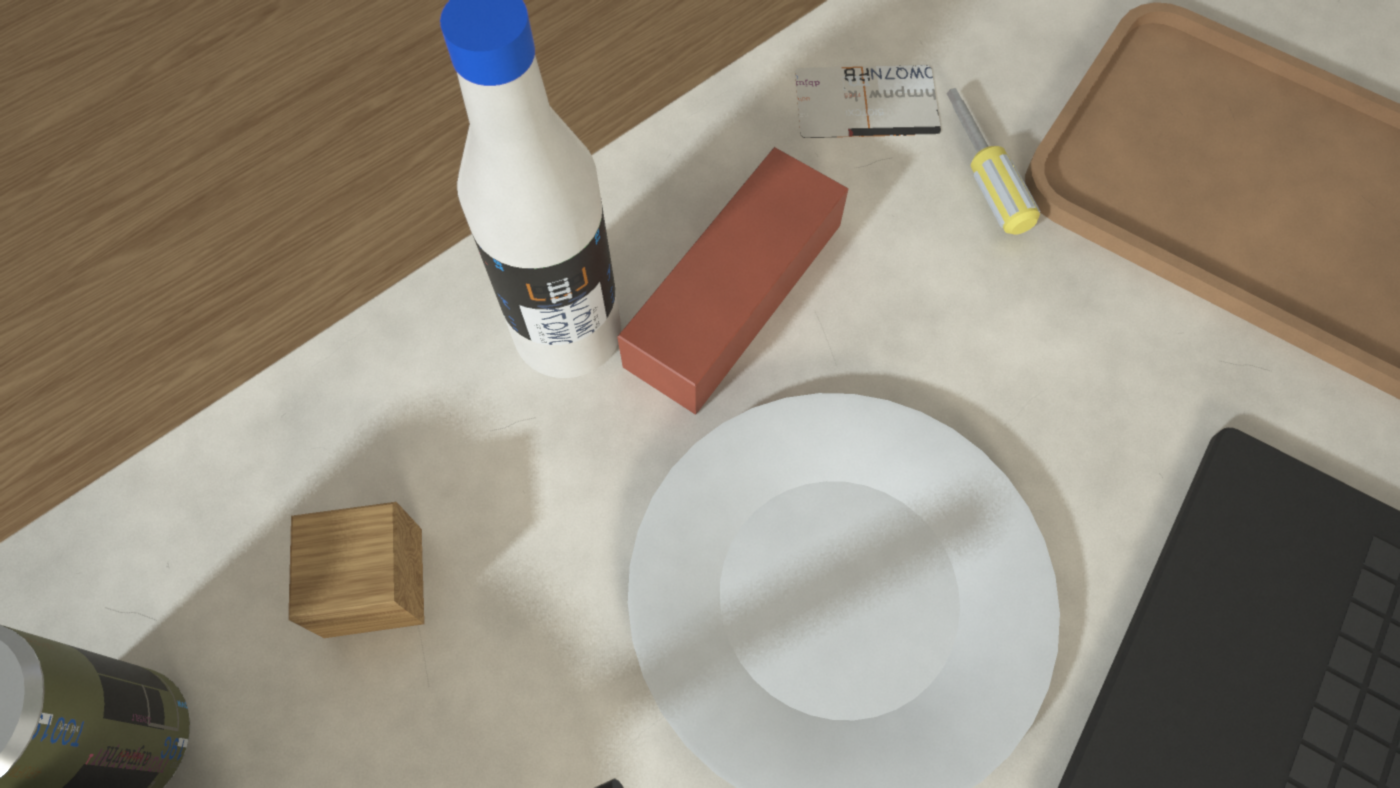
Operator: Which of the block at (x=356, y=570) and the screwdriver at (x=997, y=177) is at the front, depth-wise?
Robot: the block
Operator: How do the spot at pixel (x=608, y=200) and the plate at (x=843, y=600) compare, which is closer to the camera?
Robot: the plate at (x=843, y=600)
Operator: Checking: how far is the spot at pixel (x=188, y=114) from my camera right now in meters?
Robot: ~1.492 metres
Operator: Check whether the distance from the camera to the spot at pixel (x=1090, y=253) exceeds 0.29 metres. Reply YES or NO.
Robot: YES
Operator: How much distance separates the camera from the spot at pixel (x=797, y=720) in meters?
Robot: ~0.463 metres
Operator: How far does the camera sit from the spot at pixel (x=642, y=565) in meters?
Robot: ~0.483 metres
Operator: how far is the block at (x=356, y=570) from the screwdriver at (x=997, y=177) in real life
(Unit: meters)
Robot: ~0.401 metres
